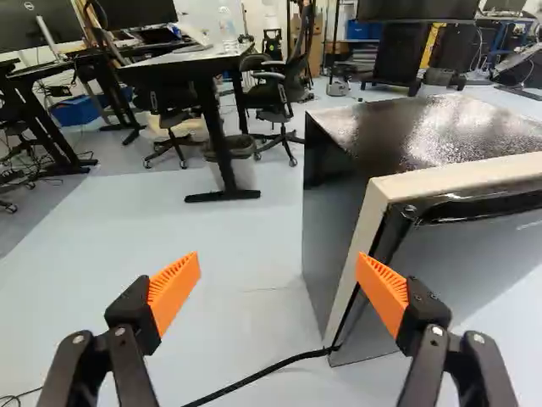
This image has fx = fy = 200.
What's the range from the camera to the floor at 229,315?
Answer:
The depth is 0.93 metres.
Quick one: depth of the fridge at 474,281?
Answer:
Looks like 0.41 metres.
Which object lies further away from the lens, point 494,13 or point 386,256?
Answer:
Point 494,13 is deeper.
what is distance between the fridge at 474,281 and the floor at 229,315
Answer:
I'd say 0.88 metres.
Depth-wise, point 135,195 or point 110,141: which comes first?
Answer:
Should be point 135,195.
